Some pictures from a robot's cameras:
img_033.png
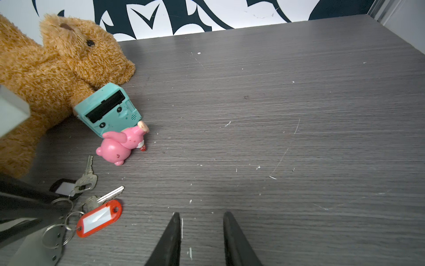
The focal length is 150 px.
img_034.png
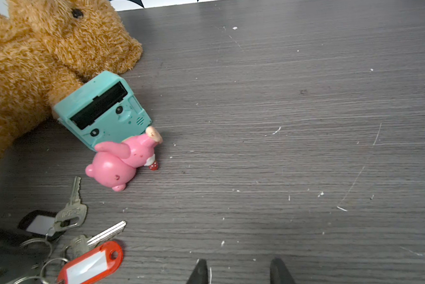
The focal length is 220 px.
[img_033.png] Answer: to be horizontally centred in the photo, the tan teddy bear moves right.
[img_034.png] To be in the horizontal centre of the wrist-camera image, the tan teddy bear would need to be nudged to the right.
